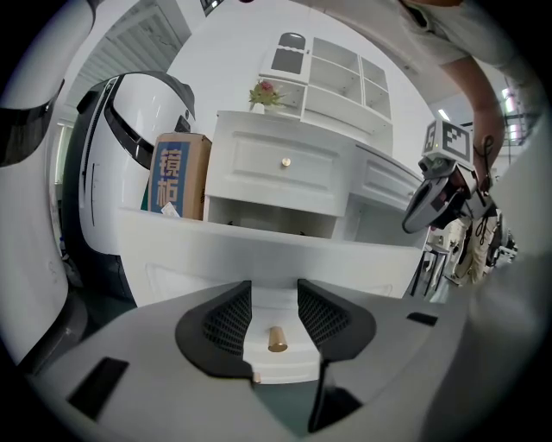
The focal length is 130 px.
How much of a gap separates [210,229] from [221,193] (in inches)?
9.48

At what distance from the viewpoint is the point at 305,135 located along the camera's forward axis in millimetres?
296

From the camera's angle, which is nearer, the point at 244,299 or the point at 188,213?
the point at 244,299

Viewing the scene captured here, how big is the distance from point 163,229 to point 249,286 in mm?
91

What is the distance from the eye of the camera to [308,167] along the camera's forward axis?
0.31 m

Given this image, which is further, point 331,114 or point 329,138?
point 331,114

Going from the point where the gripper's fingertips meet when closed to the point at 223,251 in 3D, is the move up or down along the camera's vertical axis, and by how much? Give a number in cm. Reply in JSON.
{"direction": "up", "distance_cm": 2.8}

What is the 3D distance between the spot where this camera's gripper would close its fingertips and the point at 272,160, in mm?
282

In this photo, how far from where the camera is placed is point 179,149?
0.27m

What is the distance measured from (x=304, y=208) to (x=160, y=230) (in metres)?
0.30

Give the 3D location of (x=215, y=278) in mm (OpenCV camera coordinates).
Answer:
(-52, 50, 102)

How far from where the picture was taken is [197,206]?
321 millimetres

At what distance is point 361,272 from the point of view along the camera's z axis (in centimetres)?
10.8

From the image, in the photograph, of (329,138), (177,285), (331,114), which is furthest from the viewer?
(331,114)

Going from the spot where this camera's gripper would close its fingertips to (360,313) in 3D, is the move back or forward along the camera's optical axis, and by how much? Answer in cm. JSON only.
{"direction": "back", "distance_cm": 6.4}

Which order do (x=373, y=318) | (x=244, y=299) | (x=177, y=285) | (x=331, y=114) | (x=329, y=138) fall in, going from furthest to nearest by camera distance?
1. (x=331, y=114)
2. (x=329, y=138)
3. (x=177, y=285)
4. (x=244, y=299)
5. (x=373, y=318)

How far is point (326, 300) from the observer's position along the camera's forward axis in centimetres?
6.5

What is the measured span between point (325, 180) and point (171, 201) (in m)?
0.41

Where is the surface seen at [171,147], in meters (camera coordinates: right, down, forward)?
(-0.272, -0.193, 0.261)

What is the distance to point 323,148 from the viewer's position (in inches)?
12.03

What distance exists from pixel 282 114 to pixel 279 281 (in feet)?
2.63

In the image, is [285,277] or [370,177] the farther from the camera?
[370,177]

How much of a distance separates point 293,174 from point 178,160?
0.980ft

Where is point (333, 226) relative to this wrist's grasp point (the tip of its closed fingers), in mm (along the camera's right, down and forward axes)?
(172, -35, 272)

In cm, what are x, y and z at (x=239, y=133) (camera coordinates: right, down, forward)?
(-8.9, -21.8, 28.4)

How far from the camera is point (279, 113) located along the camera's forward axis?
59.3 centimetres

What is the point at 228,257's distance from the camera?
0.10m
